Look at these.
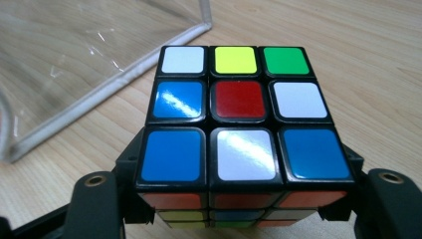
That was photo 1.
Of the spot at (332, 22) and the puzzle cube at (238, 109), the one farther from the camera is the spot at (332, 22).
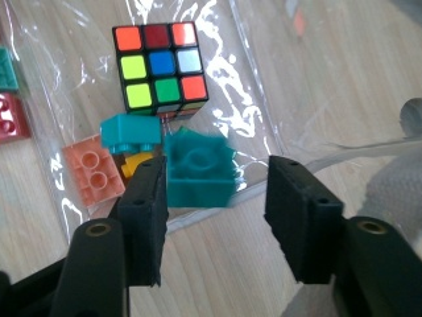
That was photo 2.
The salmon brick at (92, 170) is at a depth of 20.4 cm.
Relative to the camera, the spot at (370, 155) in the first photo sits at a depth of 14.1 cm.
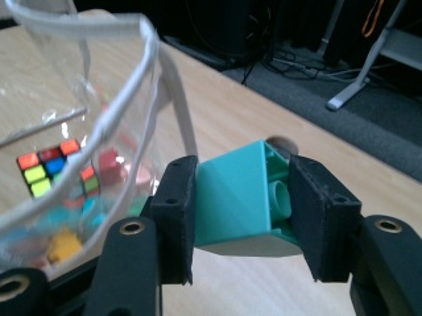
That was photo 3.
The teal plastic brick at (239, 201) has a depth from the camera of 9.1 cm.
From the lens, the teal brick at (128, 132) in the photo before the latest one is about 18.6 cm away.
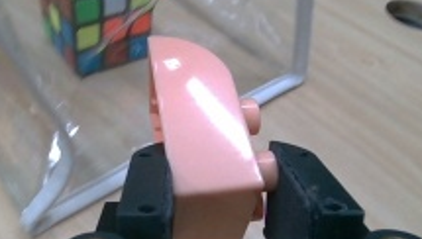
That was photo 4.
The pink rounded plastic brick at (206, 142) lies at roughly 9.8 cm from the camera.
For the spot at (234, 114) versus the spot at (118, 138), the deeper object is the spot at (118, 138).
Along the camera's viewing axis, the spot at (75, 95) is 26.6 cm out.
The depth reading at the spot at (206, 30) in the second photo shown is 25.6 cm.
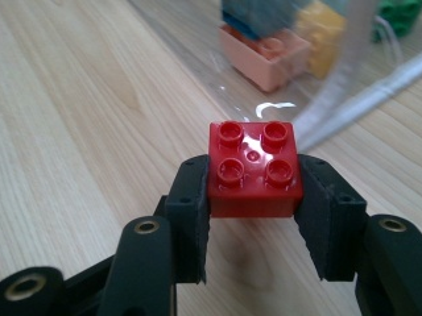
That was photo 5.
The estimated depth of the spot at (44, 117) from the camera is 17.2 cm.
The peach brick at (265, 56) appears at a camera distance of 16.1 cm.
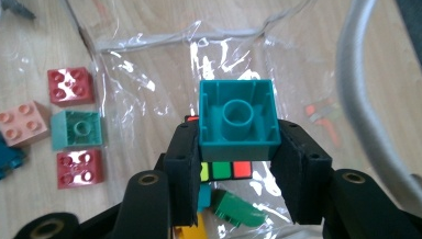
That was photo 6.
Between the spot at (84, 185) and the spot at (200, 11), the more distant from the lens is the spot at (200, 11).
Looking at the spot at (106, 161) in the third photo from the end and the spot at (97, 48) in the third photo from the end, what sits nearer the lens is the spot at (106, 161) in the third photo from the end.
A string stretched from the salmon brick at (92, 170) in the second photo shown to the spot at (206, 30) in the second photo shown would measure 15.6 cm.
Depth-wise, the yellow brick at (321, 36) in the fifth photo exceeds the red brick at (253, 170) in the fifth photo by 6.7 cm.
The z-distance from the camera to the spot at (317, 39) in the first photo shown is 22.0 cm.
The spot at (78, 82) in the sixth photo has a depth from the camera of 22.4 cm.
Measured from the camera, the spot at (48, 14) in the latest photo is 25.1 cm away.
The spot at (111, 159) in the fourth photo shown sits 23.4 cm from the camera.
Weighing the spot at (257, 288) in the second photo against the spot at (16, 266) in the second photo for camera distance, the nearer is the spot at (16, 266) in the second photo.
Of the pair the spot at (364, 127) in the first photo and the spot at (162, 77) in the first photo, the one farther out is the spot at (364, 127) in the first photo.
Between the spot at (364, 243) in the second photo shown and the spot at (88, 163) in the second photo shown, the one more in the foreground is the spot at (364, 243) in the second photo shown.
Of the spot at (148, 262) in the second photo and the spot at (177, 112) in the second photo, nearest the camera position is the spot at (148, 262) in the second photo.
